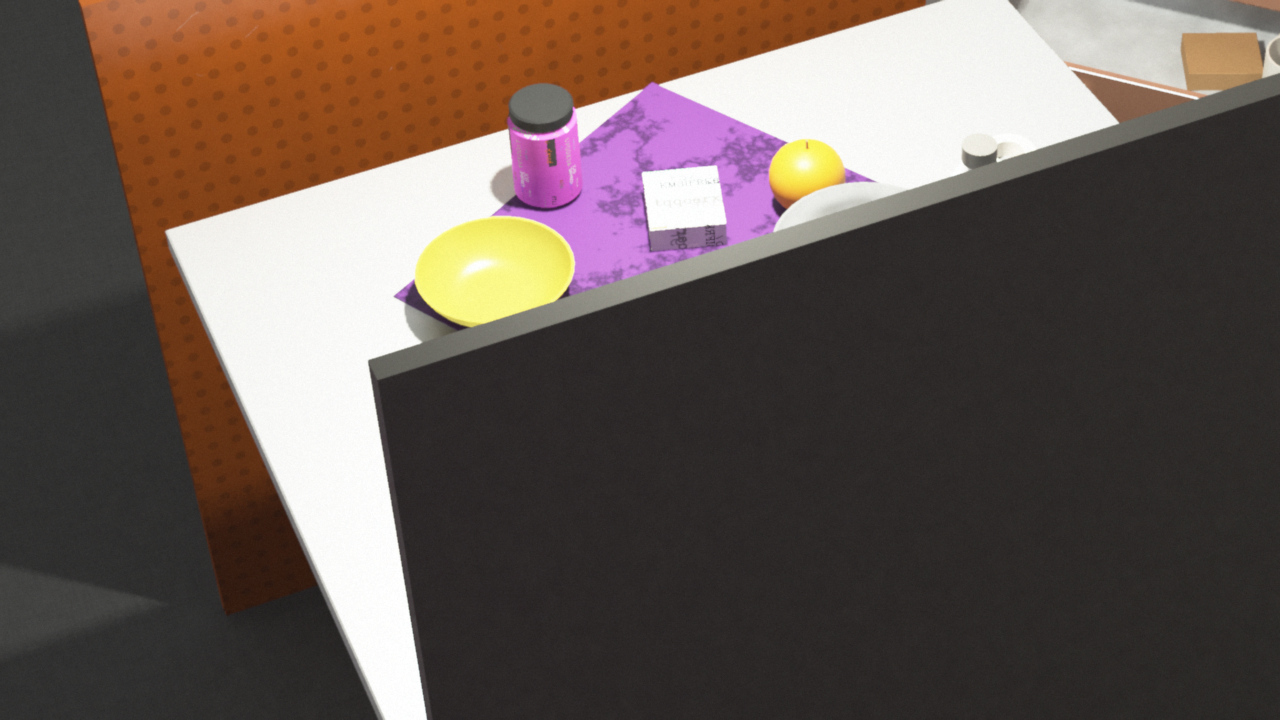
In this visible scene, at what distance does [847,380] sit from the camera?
1.769m

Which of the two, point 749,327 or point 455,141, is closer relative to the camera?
point 749,327

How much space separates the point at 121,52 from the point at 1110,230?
127.6 cm

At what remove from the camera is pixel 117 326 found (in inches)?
145.37

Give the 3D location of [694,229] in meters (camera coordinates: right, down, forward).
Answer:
(0.053, -0.128, 2.564)

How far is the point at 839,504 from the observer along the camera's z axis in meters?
1.850

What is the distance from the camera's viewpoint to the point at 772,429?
69.72 inches

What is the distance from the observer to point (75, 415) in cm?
356.5

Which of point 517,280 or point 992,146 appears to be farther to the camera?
point 517,280

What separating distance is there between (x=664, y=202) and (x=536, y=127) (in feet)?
0.483

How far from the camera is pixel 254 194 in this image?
2.883 m

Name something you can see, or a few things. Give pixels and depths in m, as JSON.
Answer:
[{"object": "box", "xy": [684, 208], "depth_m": 2.580}]

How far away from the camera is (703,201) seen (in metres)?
2.586

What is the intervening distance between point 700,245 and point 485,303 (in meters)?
0.222

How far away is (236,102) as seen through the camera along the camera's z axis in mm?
2795

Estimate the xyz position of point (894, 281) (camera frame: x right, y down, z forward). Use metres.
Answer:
(0.168, -0.052, 1.725)

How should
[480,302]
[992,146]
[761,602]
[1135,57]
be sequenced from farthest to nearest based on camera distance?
[1135,57]
[480,302]
[992,146]
[761,602]

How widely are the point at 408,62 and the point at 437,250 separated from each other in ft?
1.235
